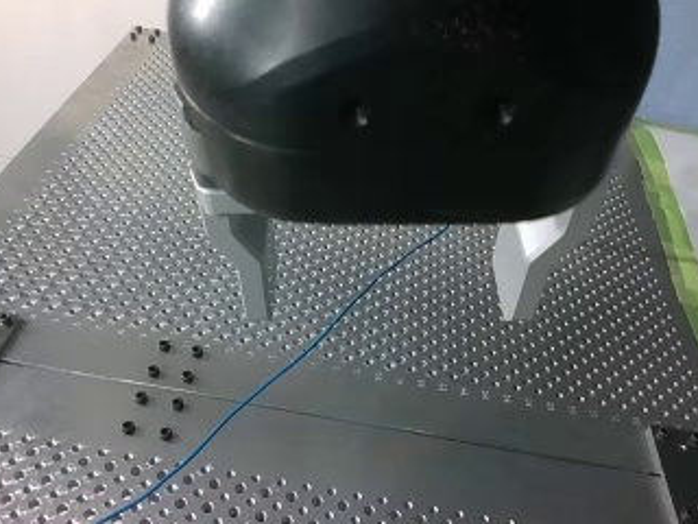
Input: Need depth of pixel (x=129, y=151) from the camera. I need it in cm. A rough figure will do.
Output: 83cm
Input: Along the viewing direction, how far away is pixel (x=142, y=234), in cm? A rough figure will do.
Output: 71cm
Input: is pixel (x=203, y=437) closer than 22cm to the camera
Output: no
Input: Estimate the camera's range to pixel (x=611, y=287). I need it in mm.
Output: 757mm
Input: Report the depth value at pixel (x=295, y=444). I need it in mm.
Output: 537mm
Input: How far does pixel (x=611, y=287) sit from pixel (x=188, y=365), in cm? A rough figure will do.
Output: 48cm
